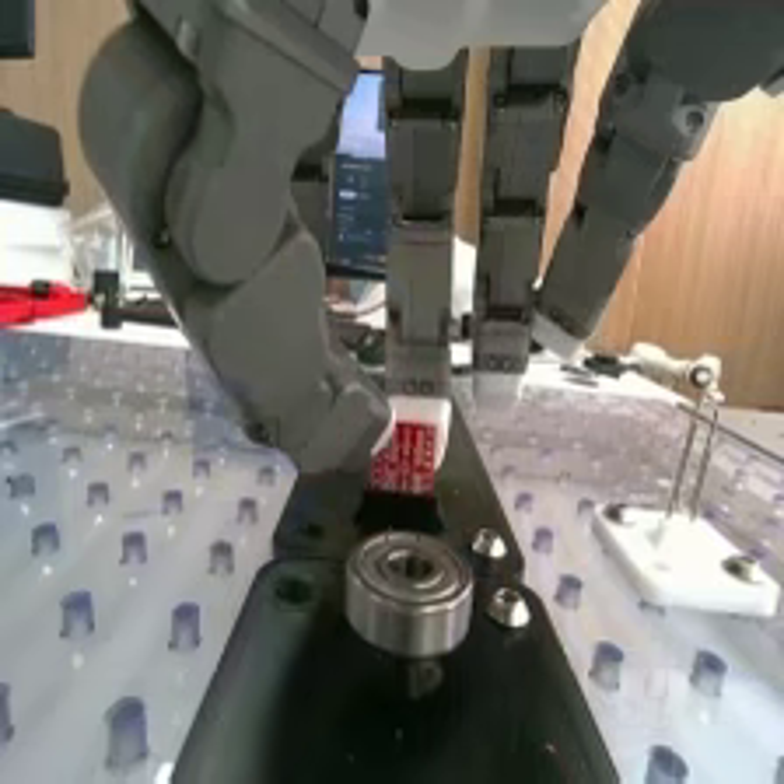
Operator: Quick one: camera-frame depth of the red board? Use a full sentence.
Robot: From where the picture was taken, the red board is about 149mm away.
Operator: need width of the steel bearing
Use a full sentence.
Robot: The real width of the steel bearing is roughly 22mm.
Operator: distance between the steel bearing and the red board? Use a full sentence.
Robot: The direct distance between the steel bearing and the red board works out to 66mm.
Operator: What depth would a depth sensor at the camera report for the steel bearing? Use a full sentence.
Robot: The camera's distance to the steel bearing comes out to 84mm.
